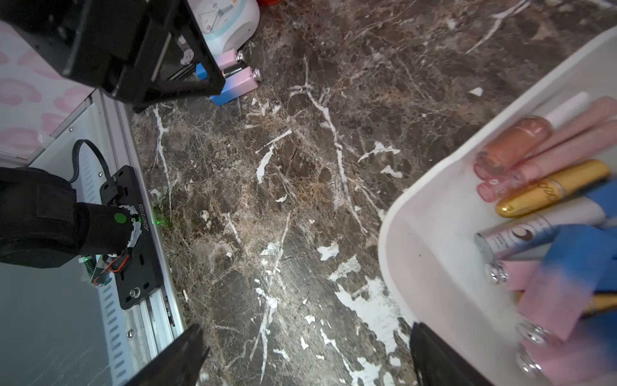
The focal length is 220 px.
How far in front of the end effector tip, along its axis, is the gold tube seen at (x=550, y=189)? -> 9 centimetres.
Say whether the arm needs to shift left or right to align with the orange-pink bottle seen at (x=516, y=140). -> Right.
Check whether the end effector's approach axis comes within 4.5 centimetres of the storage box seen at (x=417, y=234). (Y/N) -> N.
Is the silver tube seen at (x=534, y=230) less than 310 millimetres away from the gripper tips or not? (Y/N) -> Y.
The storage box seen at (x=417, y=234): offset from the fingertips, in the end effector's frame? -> Right 11 centimetres, down 4 centimetres and forward 11 centimetres.
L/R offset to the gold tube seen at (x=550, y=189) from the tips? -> Right 19 centimetres.
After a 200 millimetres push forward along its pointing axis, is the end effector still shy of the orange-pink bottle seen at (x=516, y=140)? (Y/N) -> N.
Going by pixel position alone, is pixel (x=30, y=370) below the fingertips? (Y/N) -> Y.
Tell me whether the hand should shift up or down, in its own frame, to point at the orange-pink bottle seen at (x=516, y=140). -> Up.
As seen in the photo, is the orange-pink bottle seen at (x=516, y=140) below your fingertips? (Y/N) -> N.
